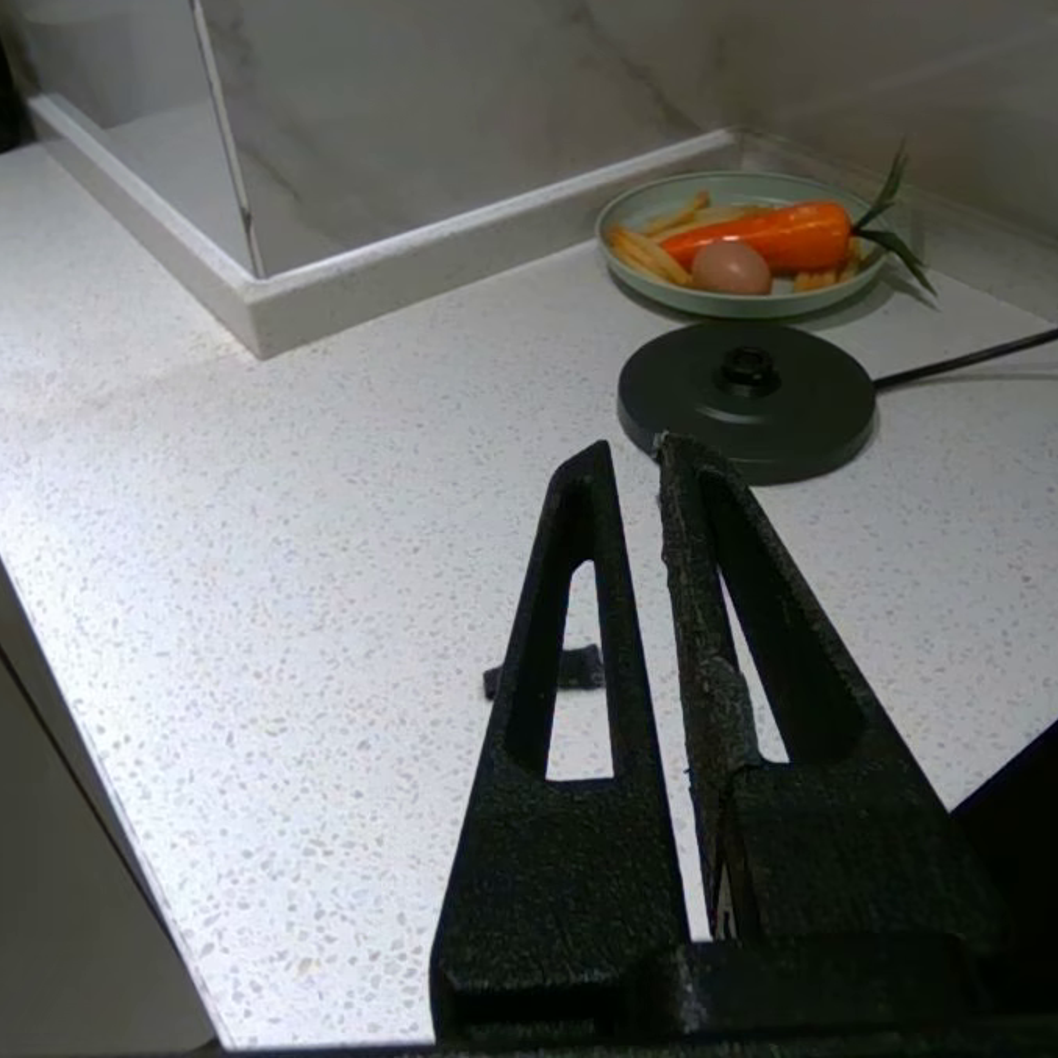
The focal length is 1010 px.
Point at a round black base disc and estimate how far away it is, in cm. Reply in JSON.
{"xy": [752, 388], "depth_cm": 53.8}
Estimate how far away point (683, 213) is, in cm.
72.4
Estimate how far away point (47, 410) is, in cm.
57.9
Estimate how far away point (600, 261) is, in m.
0.696
